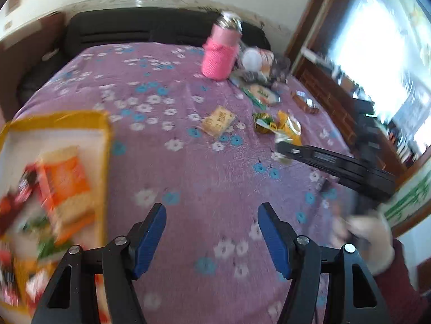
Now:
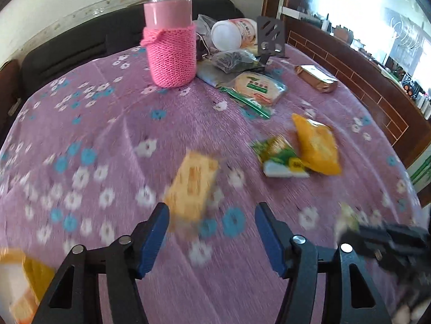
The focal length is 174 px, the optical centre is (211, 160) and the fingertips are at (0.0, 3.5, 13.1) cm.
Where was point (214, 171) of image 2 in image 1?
[231, 118]
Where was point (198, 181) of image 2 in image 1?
[223, 117]
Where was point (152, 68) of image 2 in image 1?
[206, 64]
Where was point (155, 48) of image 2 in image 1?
[212, 53]
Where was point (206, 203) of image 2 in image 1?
[224, 129]
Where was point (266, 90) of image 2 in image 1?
[267, 96]
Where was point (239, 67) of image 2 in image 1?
[255, 81]
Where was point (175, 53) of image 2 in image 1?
[222, 60]
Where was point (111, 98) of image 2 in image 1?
[173, 71]
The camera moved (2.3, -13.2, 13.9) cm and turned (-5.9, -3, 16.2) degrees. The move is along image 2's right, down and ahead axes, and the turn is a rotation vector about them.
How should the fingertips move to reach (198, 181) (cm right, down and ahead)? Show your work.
Same point in image 1: (223, 117)
Lens distortion: small
With the camera's turn undone = (223, 117) rotated by (5.9, 3, -16.2) degrees = (217, 94)
Shift in y = 94 − 181 = -87 px
Pixels from centre = 94 − 160 = -66 px
Depth = (focal length × move down − pixels from centre × move ahead) ÷ shift = (174 × (-13.2) − (-66) × 13.9) ÷ (-87) = (-2296.8 − (-917.4)) ÷ (-87) = -1379.4 ÷ (-87) = 15.9 cm
Right of the camera = (x − centre x) × depth ÷ focal length = (198 − 211) × 15.9 ÷ 174 = -1.2 cm
Down from the camera = (y − centre y) × depth ÷ focal length = (181 − 160) × 15.9 ÷ 174 = 1.9 cm
Offset = (right, down, depth) − fingertips = (-1.2, 1.9, 15.9) − (0.0, 3.5, 13.1) = (-1.2, -1.6, 2.8) cm
Between the fingers? no
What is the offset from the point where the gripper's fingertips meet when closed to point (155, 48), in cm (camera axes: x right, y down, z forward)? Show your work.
Same point in image 1: (212, 53)
Lens distortion: too large to triangulate
Depth ≈ 19.8 cm
Right of the camera ≈ -7.9 cm
Down from the camera ≈ -15.7 cm
Offset = (right, down, depth) − fingertips = (-7.9, -15.7, 19.8) − (0.0, 3.5, 13.1) = (-7.9, -19.2, 6.7) cm
Between the fingers? no
